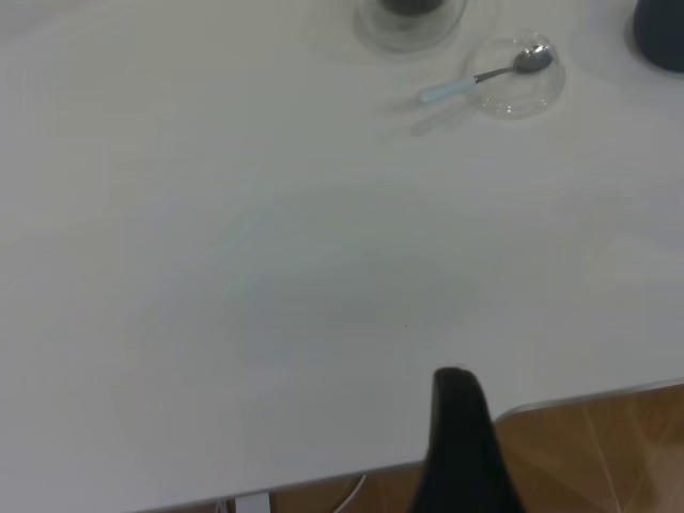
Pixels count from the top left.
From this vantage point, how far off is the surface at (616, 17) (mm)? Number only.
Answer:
611
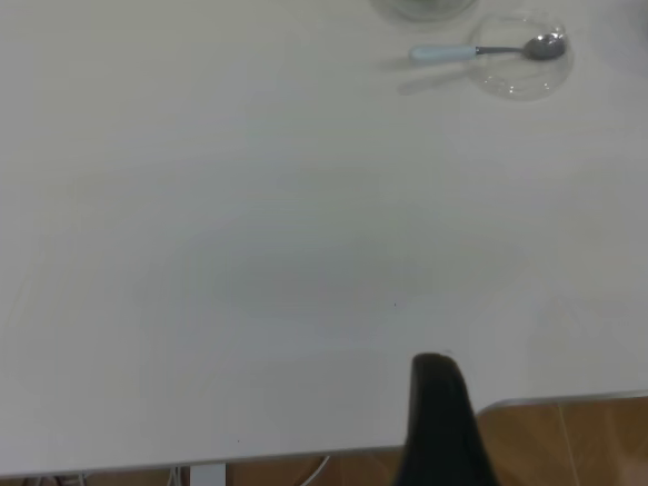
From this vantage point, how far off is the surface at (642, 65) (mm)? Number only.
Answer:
581
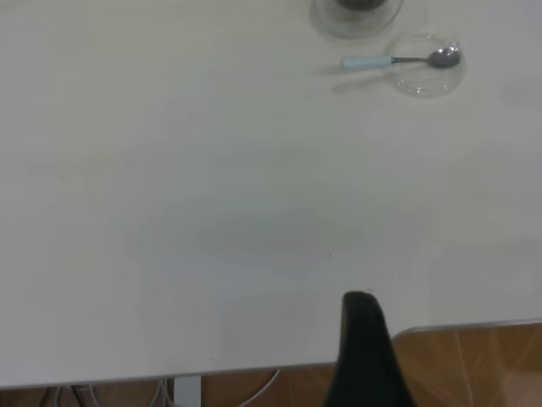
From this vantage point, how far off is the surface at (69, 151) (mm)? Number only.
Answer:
541
